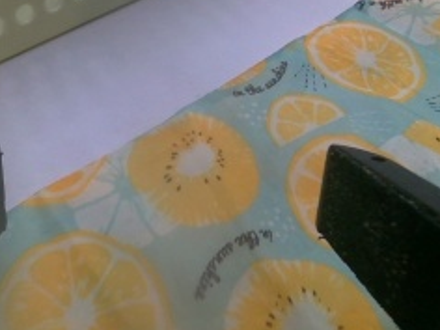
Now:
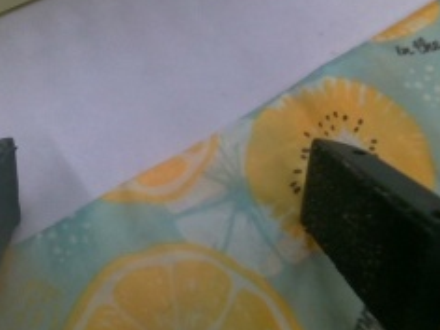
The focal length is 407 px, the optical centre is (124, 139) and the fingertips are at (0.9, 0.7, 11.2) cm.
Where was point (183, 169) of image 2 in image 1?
[80, 178]
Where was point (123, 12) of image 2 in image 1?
[50, 74]
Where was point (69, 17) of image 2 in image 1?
[9, 81]
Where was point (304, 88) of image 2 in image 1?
[172, 120]
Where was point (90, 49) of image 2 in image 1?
[25, 101]
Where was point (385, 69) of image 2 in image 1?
[225, 106]
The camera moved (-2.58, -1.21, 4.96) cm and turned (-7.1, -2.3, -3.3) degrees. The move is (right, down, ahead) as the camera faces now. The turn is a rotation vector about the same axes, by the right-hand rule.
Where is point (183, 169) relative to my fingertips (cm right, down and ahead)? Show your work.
Match in image 1: (80, 178)
Lens distortion: small
Corrected for the turn = (80, 178) rotated by (7.1, 2.3, 3.3) degrees = (96, 125)
Shift in x = 96 − 183 = -87 px
Pixels from centre = 96 − 124 = -28 px
Depth = (focal length × move right − pixels from centre × move ahead) ÷ shift = (407 × (-2.58) − (-28) × 4.96) ÷ (-87) = (-1050.06 − (-138.88)) ÷ (-87) = -911.18 ÷ (-87) = 10.5 cm
Right of the camera = (x − centre x) × depth ÷ focal length = (183 − 124) × 10.5 ÷ 407 = 1.5 cm
Down from the camera = (y − centre y) × depth ÷ focal length = (169 − 139) × 10.5 ÷ 407 = 0.8 cm
Offset = (right, down, depth) − fingertips = (1.5, 0.8, 10.5) − (0.9, 0.7, 11.2) = (0.6, 0.1, -0.7) cm
Is that point where the fingertips would close? yes
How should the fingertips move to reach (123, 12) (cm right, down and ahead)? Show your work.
Match in image 1: (50, 74)
Lens distortion: small
Corrected for the turn = (50, 74) rotated by (7.1, 2.3, 3.3) degrees = (70, 18)
Shift in x = 70 − 123 = -53 px
Pixels from centre = 70 − 124 = -54 px
Depth = (focal length × move right − pixels from centre × move ahead) ÷ shift = (407 × (-2.58) − (-54) × 4.96) ÷ (-53) = (-1050.06 − (-267.84)) ÷ (-53) = -782.22 ÷ (-53) = 14.8 cm
Right of the camera = (x − centre x) × depth ÷ focal length = (123 − 124) × 14.8 ÷ 407 = 0.0 cm
Down from the camera = (y − centre y) × depth ÷ focal length = (12 − 139) × 14.8 ÷ 407 = -4.6 cm
Offset = (right, down, depth) − fingertips = (0.0, -4.6, 14.8) − (0.9, 0.7, 11.2) = (-0.9, -5.3, 3.6) cm
Is that point where the fingertips would close? no
